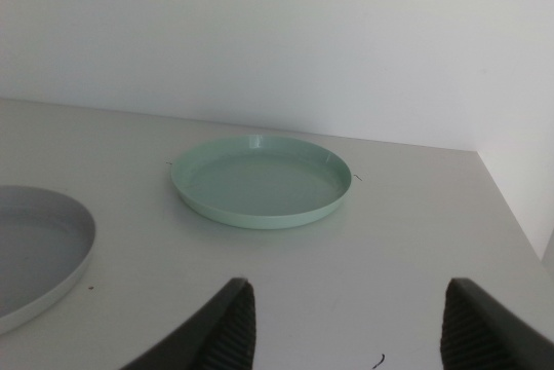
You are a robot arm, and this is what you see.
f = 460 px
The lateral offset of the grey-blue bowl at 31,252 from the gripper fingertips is 237 mm to the left.
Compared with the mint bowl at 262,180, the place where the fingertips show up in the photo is lower.
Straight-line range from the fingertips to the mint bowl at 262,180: 393 mm.
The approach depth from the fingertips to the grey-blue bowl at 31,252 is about 219 mm.
